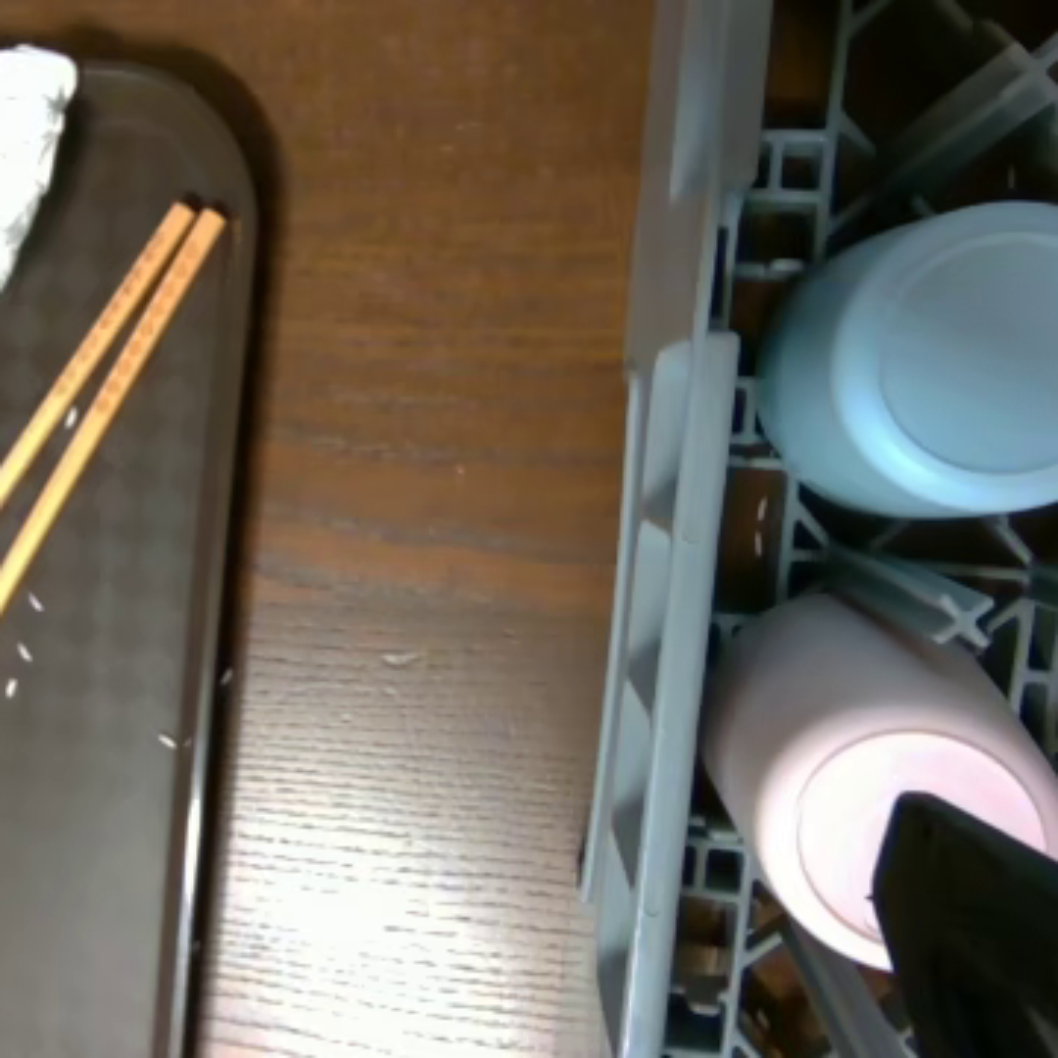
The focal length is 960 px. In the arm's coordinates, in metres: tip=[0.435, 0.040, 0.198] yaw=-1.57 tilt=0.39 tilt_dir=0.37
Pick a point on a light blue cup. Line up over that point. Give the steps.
Light blue cup: at (977, 342)
Where the gripper would land: (497, 594)
Gap right in the picture ≈ 0.091 m
Gap up in the picture ≈ 0.063 m
Picture right, in the arm's axes = (cos(yaw), sin(yaw)) = (cos(-1.57), sin(-1.57)) = (0.001, -1.000)
Picture up, in the arm's axes = (-sin(yaw), cos(yaw)) = (1.000, 0.001)
Move = gap right · picture right + gap up · picture up = 0.091 · (0.001, -1.000) + 0.063 · (1.000, 0.001) = (0.063, -0.091) m
New position = tip + move = (0.435, 0.040) + (0.063, -0.091) = (0.498, -0.051) m
Distance to move = √(0.063² + (-0.091)²) = 0.111 m
Lined up before the move (within 0.02 m)? 0.111 ≥ 0.02, so no
